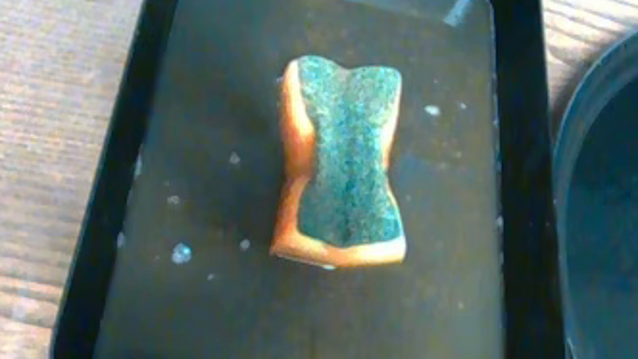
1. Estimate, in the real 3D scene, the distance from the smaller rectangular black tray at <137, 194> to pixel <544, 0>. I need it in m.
The estimated distance from pixel <544, 0> to the smaller rectangular black tray at <137, 194> is 0.264 metres.
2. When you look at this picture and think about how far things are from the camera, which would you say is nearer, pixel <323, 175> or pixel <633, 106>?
Looking at pixel <323, 175> and pixel <633, 106>, the camera sits closer to pixel <323, 175>.
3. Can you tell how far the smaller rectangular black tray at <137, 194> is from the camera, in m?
From the lens, the smaller rectangular black tray at <137, 194> is about 0.264 metres away.
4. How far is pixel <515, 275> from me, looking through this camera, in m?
In camera coordinates, pixel <515, 275> has a depth of 0.276 metres.
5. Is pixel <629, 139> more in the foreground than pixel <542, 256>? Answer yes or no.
No
